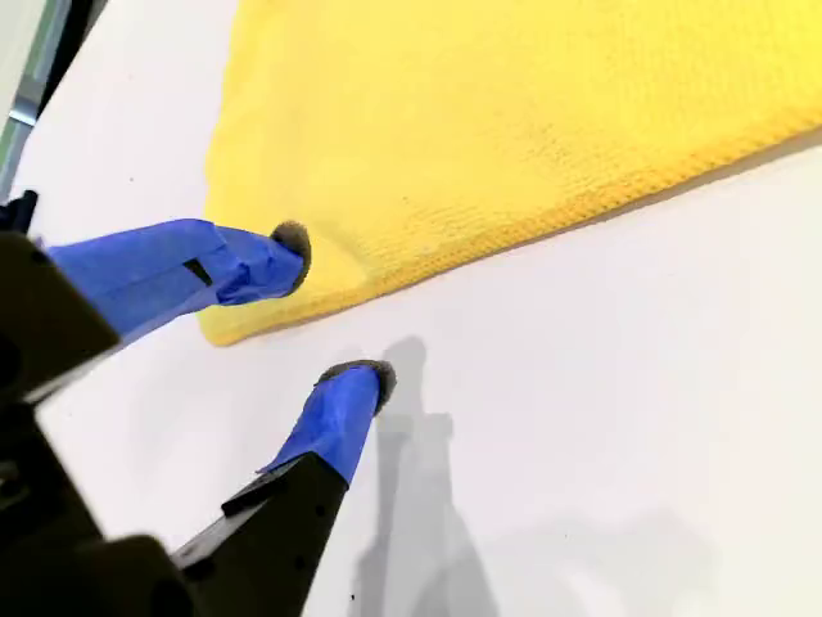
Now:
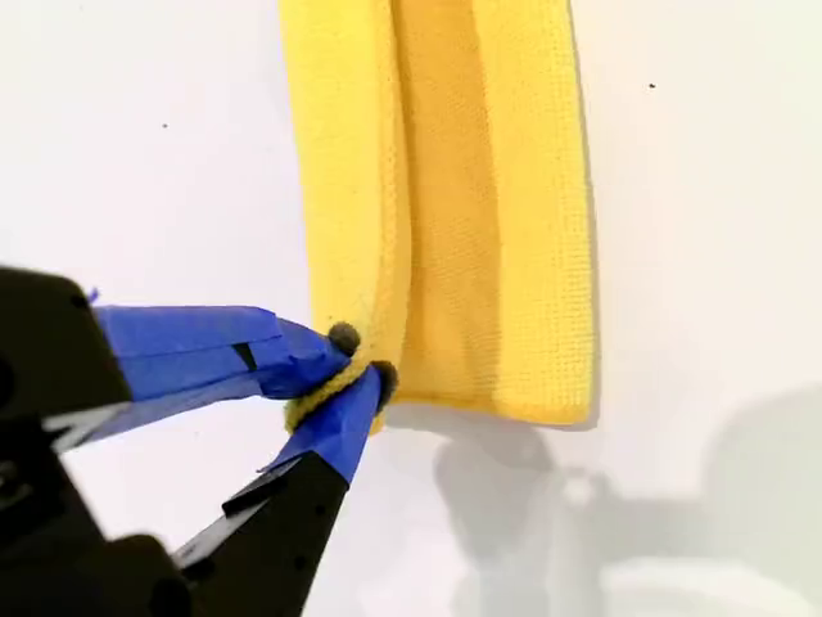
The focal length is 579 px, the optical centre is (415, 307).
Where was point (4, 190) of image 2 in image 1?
out of view
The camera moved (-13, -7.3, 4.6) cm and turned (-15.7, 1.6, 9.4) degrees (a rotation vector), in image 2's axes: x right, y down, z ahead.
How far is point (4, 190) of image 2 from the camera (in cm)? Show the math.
In image 1: out of view, so can't triangulate
Depth ≈ 37.2 cm
